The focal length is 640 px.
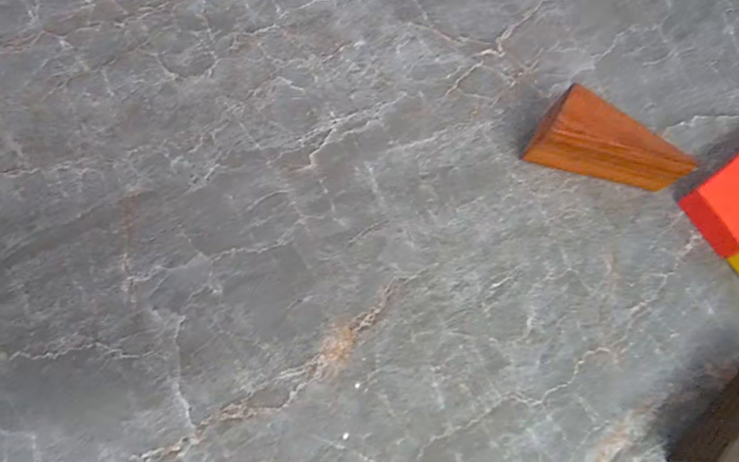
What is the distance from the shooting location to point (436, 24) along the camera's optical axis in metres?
0.31

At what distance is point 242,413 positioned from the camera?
240mm

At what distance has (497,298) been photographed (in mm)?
273

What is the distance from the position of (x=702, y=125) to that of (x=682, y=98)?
1.5 centimetres

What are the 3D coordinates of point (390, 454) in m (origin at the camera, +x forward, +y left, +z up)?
(0.247, -0.007, -0.080)

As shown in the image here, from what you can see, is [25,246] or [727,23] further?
[727,23]

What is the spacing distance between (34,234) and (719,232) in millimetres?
287

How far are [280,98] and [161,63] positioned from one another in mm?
54

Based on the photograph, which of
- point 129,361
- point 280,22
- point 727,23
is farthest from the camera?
point 727,23

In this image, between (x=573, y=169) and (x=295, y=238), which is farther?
(x=573, y=169)

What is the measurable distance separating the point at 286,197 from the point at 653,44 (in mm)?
197

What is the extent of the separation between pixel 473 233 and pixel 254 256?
94mm

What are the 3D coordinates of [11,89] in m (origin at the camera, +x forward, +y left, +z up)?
(0.257, 0.151, 0.056)

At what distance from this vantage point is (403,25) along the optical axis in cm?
30.3

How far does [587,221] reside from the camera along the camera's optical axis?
11.48 inches

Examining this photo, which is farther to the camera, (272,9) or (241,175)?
(272,9)

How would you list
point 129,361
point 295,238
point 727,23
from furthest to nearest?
1. point 727,23
2. point 295,238
3. point 129,361

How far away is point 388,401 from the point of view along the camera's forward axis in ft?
0.83

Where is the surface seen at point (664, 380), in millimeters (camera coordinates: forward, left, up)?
(278, -121, -58)

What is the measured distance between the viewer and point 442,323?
26.5cm

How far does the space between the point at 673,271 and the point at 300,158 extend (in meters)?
0.17

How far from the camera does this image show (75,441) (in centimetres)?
22.6

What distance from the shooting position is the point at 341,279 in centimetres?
26.3
